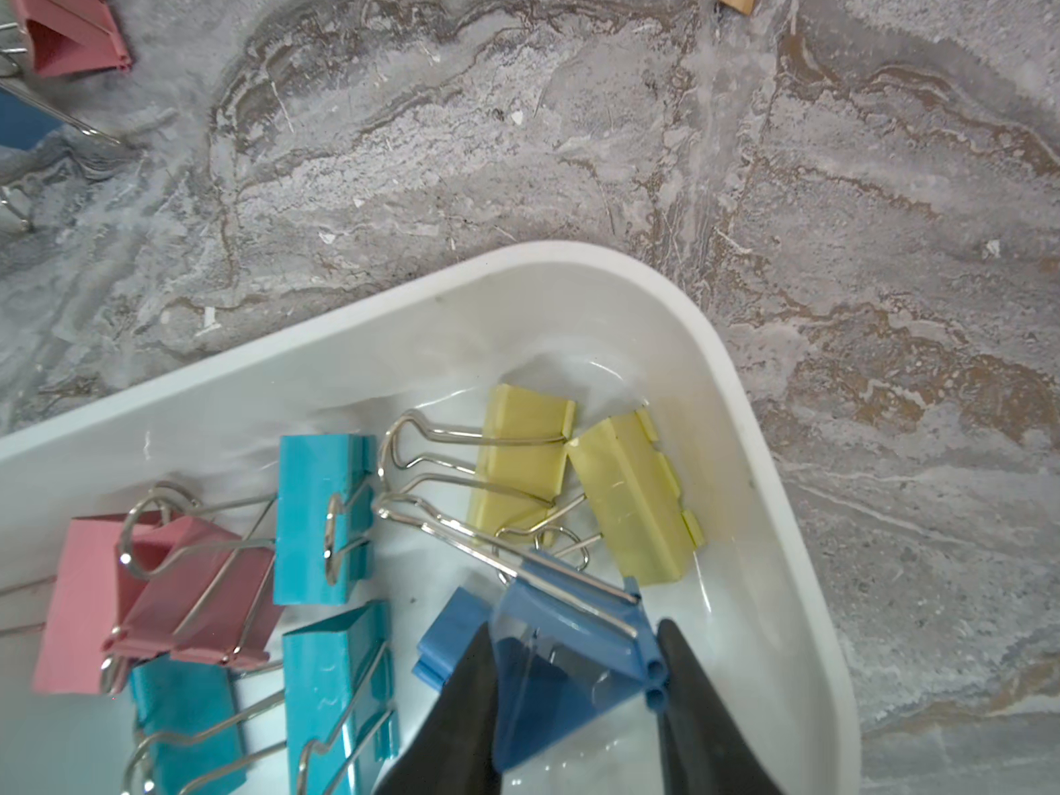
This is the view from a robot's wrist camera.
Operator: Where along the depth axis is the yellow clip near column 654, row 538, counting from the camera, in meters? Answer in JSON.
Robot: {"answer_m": 0.151}
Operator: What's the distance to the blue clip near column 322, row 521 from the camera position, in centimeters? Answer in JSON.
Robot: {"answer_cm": 14.9}
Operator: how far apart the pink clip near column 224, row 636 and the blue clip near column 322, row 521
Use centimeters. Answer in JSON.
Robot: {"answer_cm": 4.7}
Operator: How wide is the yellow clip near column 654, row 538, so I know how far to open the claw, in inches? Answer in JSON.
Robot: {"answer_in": 1.2}
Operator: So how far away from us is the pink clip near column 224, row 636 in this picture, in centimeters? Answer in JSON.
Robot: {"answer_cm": 14.7}
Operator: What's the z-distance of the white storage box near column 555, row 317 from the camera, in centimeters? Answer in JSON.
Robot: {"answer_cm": 15.0}
